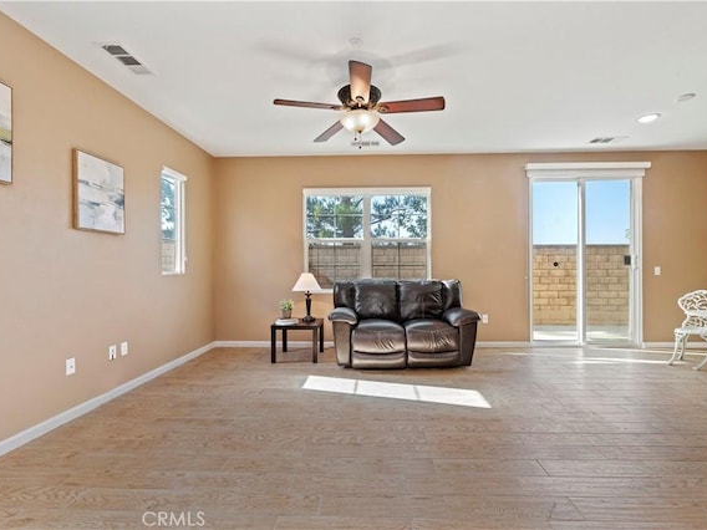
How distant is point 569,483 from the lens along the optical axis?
2061 mm

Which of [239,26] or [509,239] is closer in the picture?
[239,26]

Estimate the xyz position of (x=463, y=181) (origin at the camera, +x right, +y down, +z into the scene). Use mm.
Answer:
(1575, -1198, 5476)

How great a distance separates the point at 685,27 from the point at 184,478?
4.18m

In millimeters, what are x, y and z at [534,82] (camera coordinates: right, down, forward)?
(1563, -1571, 3292)

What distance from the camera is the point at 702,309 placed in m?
4.97

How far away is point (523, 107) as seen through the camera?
12.5 ft

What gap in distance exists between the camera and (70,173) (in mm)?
2990

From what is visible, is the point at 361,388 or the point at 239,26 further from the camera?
the point at 361,388

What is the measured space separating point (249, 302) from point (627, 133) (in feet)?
17.6

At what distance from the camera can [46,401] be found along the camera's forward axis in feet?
9.06

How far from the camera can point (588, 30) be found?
2549mm

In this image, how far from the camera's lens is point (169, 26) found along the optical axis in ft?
8.39

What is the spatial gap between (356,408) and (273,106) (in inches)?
115

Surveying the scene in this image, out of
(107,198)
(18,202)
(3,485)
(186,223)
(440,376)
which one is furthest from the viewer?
(186,223)

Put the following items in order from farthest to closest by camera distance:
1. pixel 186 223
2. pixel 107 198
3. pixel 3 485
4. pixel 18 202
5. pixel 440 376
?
1. pixel 186 223
2. pixel 440 376
3. pixel 107 198
4. pixel 18 202
5. pixel 3 485

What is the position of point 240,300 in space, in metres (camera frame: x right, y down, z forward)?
(-1.63, 0.52, 5.67)

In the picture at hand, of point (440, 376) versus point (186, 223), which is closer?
point (440, 376)

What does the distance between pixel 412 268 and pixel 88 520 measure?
4.43m

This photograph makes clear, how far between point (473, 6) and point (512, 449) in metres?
2.75

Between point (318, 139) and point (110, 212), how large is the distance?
1.93m

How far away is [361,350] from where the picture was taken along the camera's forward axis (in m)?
4.30

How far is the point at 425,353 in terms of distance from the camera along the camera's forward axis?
14.0 ft
